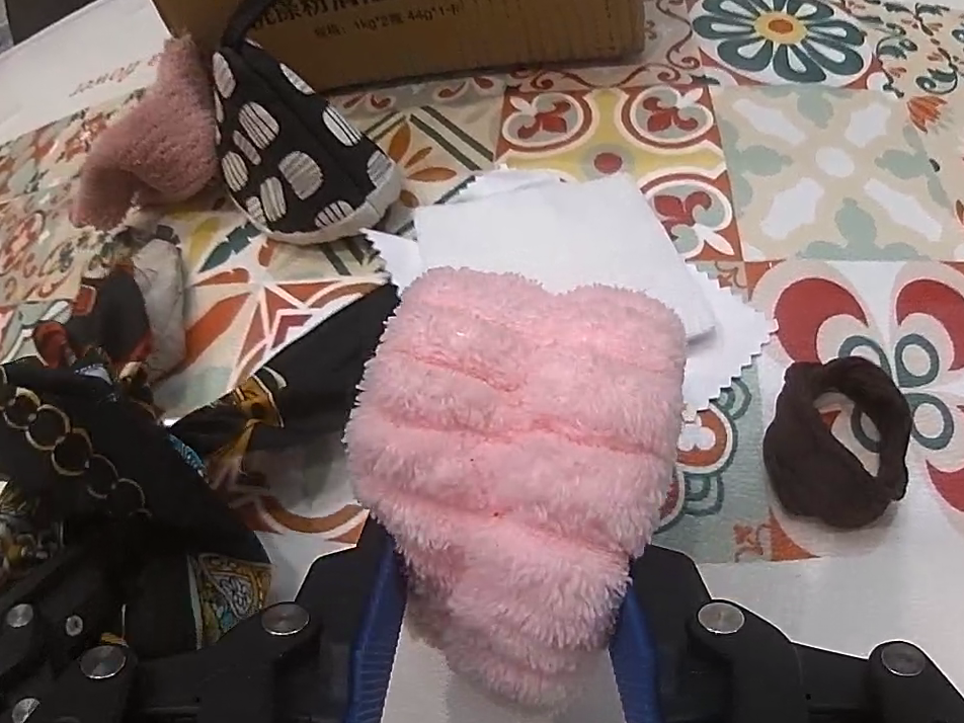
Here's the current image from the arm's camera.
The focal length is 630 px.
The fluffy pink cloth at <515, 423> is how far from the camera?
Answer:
3.7 in
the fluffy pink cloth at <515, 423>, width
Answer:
2.0 in
